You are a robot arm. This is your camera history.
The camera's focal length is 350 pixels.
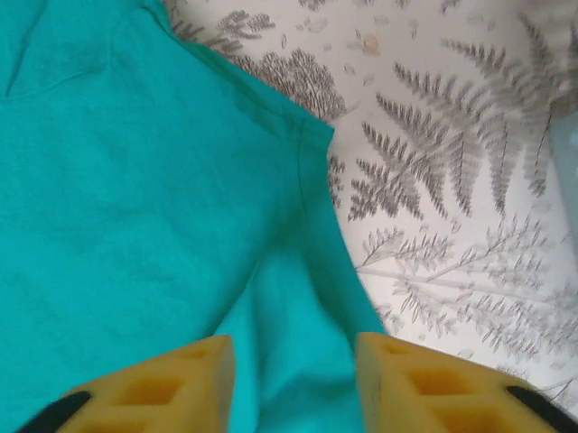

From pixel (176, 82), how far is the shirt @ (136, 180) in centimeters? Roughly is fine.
That's roughly 6 cm.
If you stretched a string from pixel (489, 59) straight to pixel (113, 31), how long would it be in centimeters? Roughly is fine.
I get 22 cm.
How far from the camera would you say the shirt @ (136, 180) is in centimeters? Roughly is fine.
I'd say 20 cm.
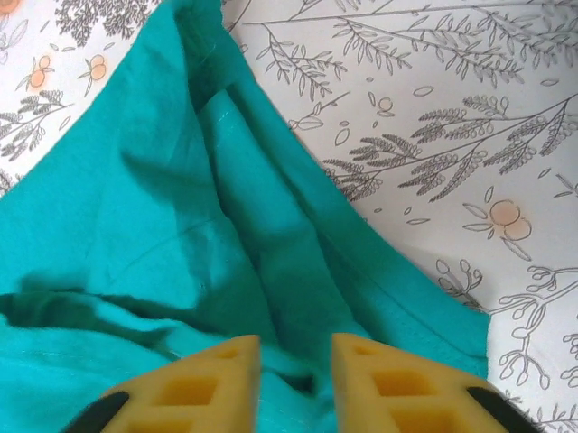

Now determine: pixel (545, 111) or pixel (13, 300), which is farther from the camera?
Pixel (13, 300), I'd say.
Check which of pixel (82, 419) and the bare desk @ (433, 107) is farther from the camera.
The bare desk @ (433, 107) lies farther out.
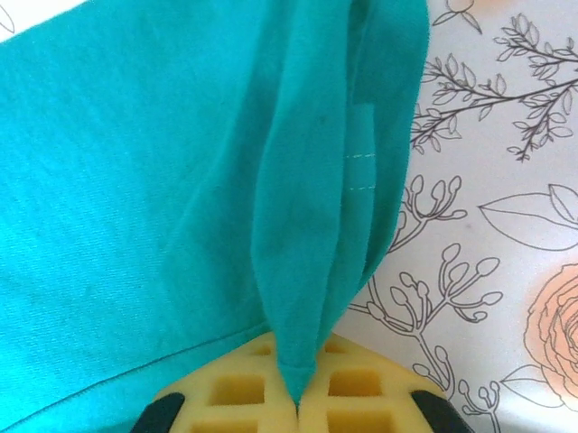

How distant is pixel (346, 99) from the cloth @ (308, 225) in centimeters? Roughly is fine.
Around 3 cm.
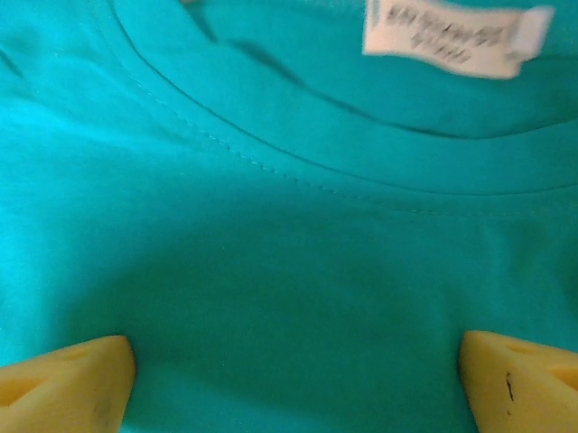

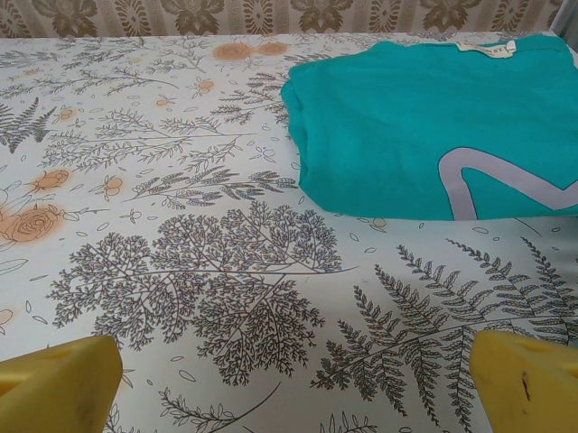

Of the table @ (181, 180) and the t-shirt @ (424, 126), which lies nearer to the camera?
The closer one is the t-shirt.
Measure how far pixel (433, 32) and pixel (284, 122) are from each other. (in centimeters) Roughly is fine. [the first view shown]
About 10 cm, straight-line.
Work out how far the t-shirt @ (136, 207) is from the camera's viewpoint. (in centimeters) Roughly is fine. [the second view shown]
The depth is 14 cm.
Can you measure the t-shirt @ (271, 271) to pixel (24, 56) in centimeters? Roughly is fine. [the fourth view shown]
roughly 9 cm
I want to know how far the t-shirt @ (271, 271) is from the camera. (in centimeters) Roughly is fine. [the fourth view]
Approximately 10 cm.
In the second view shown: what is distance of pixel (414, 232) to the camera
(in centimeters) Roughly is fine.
Roughly 15 cm.
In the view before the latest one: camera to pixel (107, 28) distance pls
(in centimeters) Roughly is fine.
Roughly 10 cm from the viewpoint.
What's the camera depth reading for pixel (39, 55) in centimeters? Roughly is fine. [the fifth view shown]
Somewhere near 36 cm.
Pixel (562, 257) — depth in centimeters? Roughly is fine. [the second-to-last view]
Approximately 10 cm.
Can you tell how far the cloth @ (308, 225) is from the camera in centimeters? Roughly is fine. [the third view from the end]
Depth: 8 cm.
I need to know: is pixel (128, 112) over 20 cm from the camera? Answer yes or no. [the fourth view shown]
No
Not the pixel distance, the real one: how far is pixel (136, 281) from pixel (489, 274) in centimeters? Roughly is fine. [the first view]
Best guess: 19 cm.
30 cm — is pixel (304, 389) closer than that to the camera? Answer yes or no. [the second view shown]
Yes
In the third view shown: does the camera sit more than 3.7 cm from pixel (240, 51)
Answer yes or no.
Yes
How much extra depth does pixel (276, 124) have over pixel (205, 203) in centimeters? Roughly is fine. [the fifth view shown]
Roughly 5 cm farther from the camera.
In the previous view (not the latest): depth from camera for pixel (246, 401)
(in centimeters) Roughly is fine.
Pixel (246, 401) sits about 9 cm away.
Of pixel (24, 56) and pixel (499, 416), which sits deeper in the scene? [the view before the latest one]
Looks like pixel (24, 56).
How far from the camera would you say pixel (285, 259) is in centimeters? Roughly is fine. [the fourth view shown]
10 cm.
